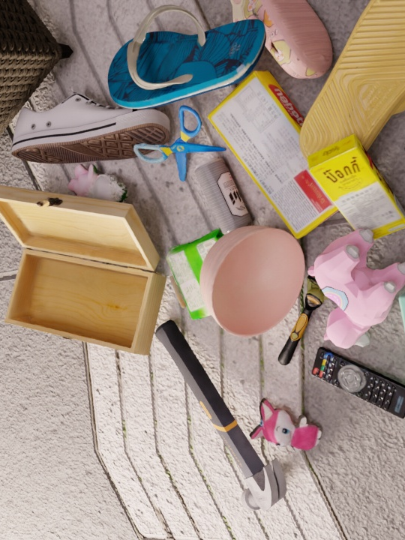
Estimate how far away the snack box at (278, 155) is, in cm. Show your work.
Edge pixels: (233, 89), (330, 217)
Actual span across the view ~ 20.4 cm
Span in pixels = sqrt((330 - 233)**2 + (217 - 89)**2) = 161 px
Focal length ~ 690 px
Depth = focal length * actual span / span in pixels = 690 * 20.4 / 161 = 87.4 cm
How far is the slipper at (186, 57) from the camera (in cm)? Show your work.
Edge pixels: (108, 72), (264, 25)
Actual span across the view ~ 19.8 cm
Span in pixels = sqrt((264 - 108)**2 + (72 - 25)**2) = 163 px
Depth = focal length * actual span / span in pixels = 690 * 19.8 / 163 = 83.8 cm
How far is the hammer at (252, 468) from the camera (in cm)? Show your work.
Edge pixels: (172, 320), (271, 505)
Actual span across the view ~ 31.3 cm
Span in pixels = sqrt((271 - 172)**2 + (505 - 320)**2) = 210 px
Depth = focal length * actual span / span in pixels = 690 * 31.3 / 210 = 102.8 cm
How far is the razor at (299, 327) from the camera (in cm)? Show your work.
Edge pixels: (314, 278), (283, 365)
Actual span across the view ~ 12.7 cm
Span in pixels = sqrt((314 - 283)**2 + (365 - 278)**2) = 92 px
Depth = focal length * actual span / span in pixels = 690 * 12.7 / 92 = 95.2 cm
